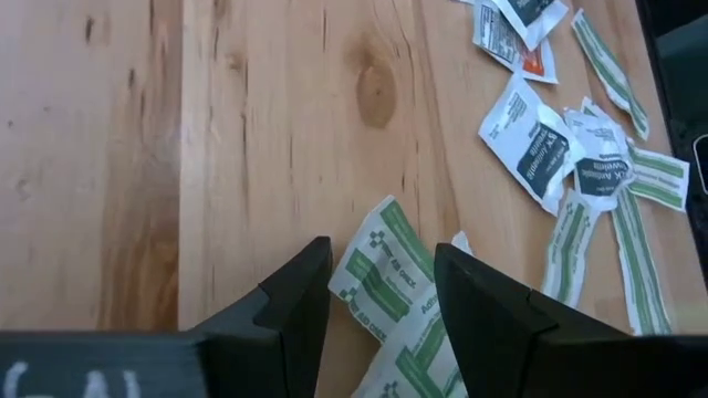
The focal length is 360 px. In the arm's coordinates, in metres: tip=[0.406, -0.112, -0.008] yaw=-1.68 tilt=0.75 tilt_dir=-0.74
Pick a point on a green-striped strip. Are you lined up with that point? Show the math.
Green-striped strip: at (392, 213)
Where the gripper would land, going straight down: (372, 266)
Offset right in the image ≈ 0.007 m
Offset up in the image ≈ 0.018 m
Image right, in the arm's axes = (cos(yaw), sin(yaw)) = (cos(-1.68), sin(-1.68)) = (-0.109, -0.994)
Image up, in the arm's axes = (-sin(yaw), cos(yaw)) = (0.994, -0.109)
Move = offset right × image right + offset up × image up = 0.007 × (-0.109, -0.994) + 0.018 × (0.994, -0.109) = (0.017, -0.009) m
Target = tip + move = (0.406, -0.112) + (0.017, -0.009) = (0.423, -0.121) m
Distance to move = √(0.017² + (-0.009)²) = 0.019 m
Lined up (within 0.02 m)? 0.019 < 0.02, so yes
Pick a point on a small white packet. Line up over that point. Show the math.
Small white packet: at (529, 138)
Where the gripper would land, going straight down: (372, 266)
Offset right in the image ≈ 0.094 m
Offset up in the image ≈ 0.066 m
Image right, in the arm's axes = (cos(yaw), sin(yaw)) = (cos(-1.68), sin(-1.68)) = (-0.109, -0.994)
Image up, in the arm's axes = (-sin(yaw), cos(yaw)) = (0.994, -0.109)
Move = offset right × image right + offset up × image up = 0.094 × (-0.109, -0.994) + 0.066 × (0.994, -0.109) = (0.055, -0.101) m
Target = tip + move = (0.406, -0.112) + (0.055, -0.101) = (0.461, -0.213) m
Distance to move = √(0.055² + (-0.101)²) = 0.115 m
Lined up already (within 0.02 m)? 0.115 ≥ 0.02, so no
